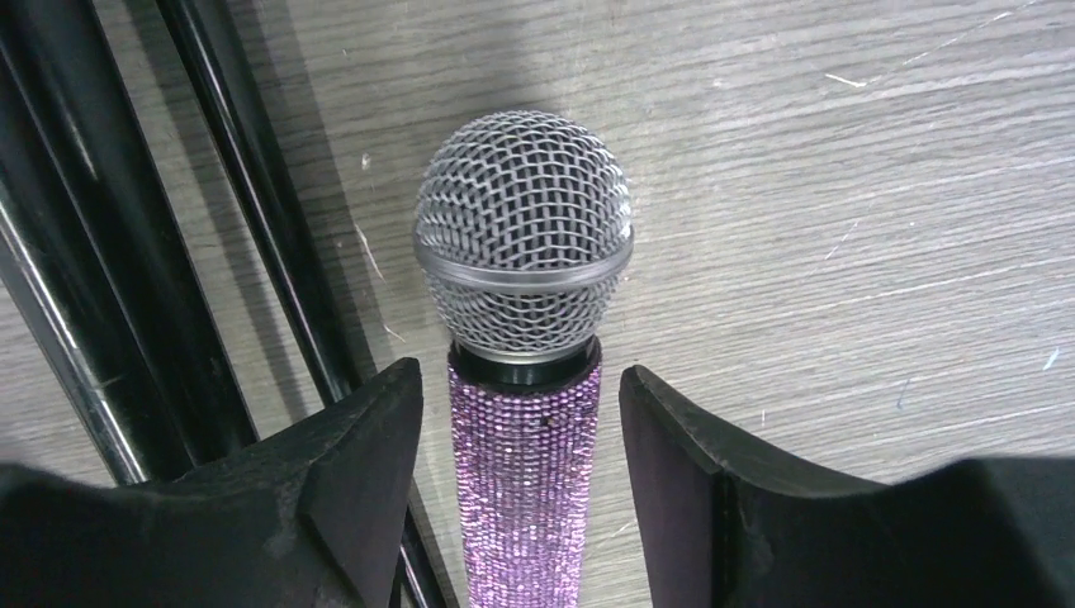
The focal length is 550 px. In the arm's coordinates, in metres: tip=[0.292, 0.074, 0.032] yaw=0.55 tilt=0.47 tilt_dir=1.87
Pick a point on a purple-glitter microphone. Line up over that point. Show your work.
Purple-glitter microphone: at (524, 240)
Where the gripper would land: (519, 377)
Gap right in the picture ≈ -0.002 m
Gap up in the picture ≈ 0.047 m
Picture right, in the arm's axes = (cos(yaw), sin(yaw)) = (cos(0.55), sin(0.55)) = (0.853, 0.523)
Picture up, in the arm's axes = (-sin(yaw), cos(yaw)) = (-0.523, 0.853)
Move = gap right * picture right + gap up * picture up = -0.002 * (0.853, 0.523) + 0.047 * (-0.523, 0.853) = (-0.026, 0.039) m
Goal = tip + move = (0.292, 0.074) + (-0.026, 0.039) = (0.266, 0.113) m
Length of the move = sqrt((-0.026)^2 + 0.039^2) = 0.047 m
Lined up already (within 0.02 m)? 0.047 >= 0.02, so no
